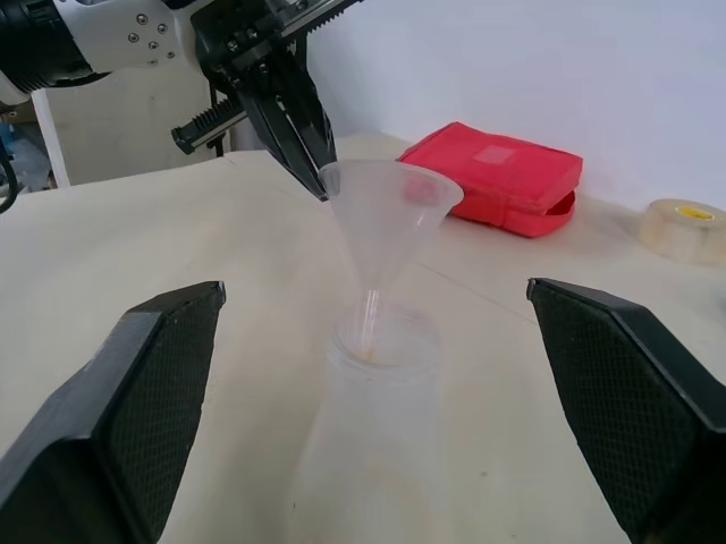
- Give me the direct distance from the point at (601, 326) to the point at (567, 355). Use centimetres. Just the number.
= 1.3
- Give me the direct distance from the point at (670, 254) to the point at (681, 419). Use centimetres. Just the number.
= 57.6
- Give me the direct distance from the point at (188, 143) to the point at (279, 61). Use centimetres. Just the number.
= 7.4
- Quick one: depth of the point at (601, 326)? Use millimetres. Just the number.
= 73
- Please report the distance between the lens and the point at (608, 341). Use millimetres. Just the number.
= 72
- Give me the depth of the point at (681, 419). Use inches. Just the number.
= 2.3
